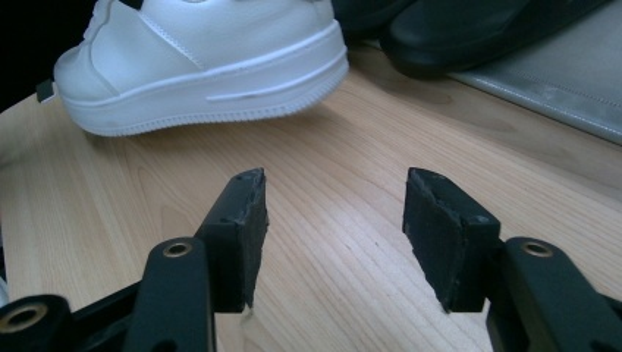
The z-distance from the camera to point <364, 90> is 27.8 centimetres.
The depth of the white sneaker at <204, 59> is 20.2 centimetres.
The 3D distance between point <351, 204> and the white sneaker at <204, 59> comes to 13.4 centimetres.
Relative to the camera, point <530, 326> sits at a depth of 5.5 centimetres.
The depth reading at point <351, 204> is 21.6 centimetres.
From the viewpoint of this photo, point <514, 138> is 21.7 centimetres away.
